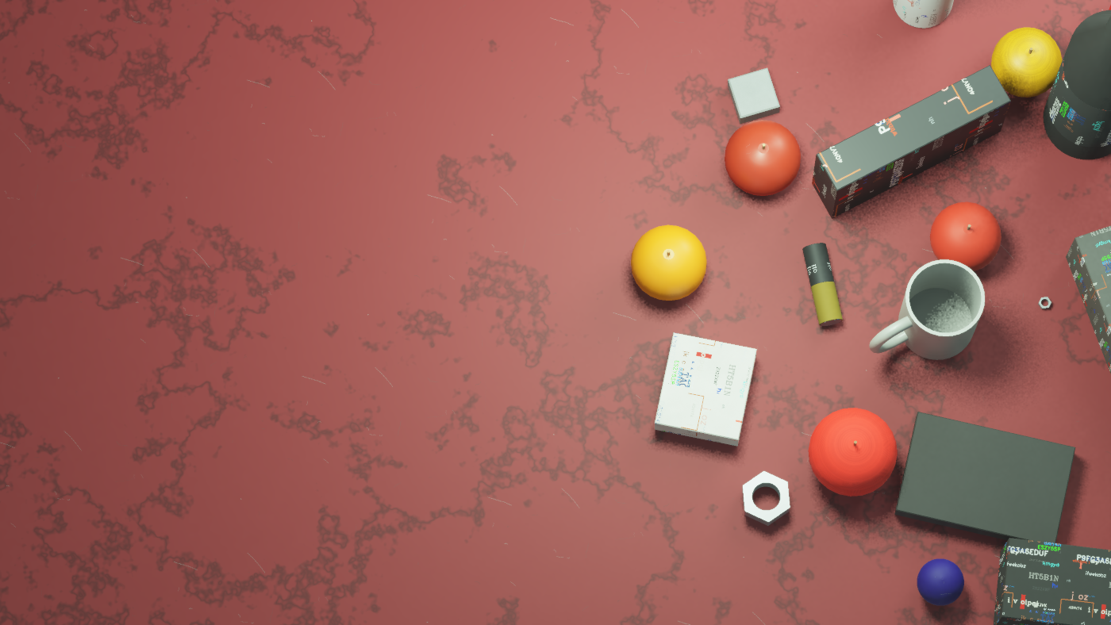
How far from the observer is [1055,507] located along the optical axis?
2669mm

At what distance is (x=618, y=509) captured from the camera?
8.878ft

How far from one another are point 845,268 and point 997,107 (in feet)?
0.65

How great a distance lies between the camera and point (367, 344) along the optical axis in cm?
274.8

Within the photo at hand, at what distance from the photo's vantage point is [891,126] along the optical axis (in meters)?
2.68

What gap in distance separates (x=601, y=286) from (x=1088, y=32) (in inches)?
19.02

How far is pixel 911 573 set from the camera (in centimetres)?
268.3

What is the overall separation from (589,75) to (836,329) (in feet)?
1.04

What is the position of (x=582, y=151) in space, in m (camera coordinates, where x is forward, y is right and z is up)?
(2.780, 0.024, 0.142)

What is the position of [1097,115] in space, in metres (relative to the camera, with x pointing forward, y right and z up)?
(2.631, 0.454, 0.165)

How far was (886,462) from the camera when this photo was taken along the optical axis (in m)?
2.65

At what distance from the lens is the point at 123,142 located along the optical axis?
279.9 centimetres

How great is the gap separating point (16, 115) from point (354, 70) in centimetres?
30.5

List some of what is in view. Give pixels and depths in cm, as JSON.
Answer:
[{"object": "ball", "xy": [940, 582], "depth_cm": 264.1}, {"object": "mug", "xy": [936, 312], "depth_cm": 273.0}]

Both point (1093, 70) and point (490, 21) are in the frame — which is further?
point (490, 21)

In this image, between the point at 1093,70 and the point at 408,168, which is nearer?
the point at 1093,70

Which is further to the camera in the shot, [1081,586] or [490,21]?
[490,21]

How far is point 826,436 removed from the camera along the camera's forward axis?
2650mm
